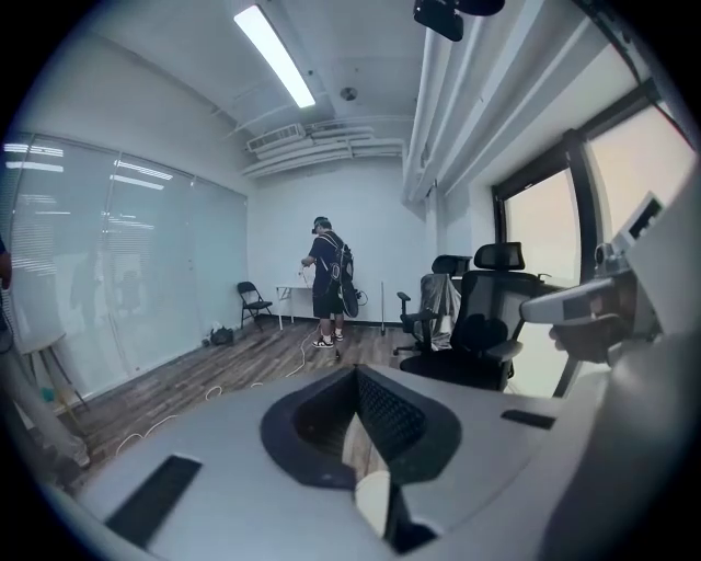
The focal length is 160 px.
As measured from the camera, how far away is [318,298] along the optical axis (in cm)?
192.5

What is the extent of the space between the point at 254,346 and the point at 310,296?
4.002 ft

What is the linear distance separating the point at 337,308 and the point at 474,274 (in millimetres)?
1524

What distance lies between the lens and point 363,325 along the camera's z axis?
2705 mm

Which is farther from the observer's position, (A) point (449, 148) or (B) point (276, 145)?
(B) point (276, 145)

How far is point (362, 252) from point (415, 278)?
0.934 metres

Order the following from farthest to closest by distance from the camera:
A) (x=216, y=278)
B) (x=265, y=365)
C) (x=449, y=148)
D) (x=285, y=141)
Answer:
(x=216, y=278), (x=285, y=141), (x=265, y=365), (x=449, y=148)

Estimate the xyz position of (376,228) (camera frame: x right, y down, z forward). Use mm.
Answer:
(369, -814, 2479)

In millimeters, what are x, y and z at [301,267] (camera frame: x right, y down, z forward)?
(-865, -221, 2743)

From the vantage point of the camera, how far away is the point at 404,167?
75.53 inches

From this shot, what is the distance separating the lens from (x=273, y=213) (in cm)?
270.4

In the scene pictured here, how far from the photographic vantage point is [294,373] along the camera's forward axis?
1477mm

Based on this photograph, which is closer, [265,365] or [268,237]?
[265,365]

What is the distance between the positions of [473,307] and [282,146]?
10.080 ft

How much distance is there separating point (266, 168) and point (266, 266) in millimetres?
1734

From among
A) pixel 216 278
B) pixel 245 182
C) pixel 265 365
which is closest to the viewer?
pixel 265 365

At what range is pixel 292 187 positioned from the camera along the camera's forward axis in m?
2.617

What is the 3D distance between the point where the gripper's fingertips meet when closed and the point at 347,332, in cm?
247.3

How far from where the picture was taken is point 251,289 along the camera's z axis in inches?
107.16

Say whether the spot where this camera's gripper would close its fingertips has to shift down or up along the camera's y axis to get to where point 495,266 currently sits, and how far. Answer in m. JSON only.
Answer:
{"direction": "up", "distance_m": 0.143}

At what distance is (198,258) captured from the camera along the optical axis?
1802mm

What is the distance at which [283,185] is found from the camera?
2.643 m

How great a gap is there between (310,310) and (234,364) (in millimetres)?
1524

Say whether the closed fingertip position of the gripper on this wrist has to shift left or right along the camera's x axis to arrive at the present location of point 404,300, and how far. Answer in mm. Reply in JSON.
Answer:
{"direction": "right", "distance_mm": 509}

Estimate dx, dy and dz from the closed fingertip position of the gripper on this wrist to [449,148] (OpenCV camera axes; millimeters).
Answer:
(757, -1098, 871)

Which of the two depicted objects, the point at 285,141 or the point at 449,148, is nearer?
the point at 449,148

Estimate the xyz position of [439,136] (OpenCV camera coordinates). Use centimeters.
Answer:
(65.3, -108.4, 91.4)
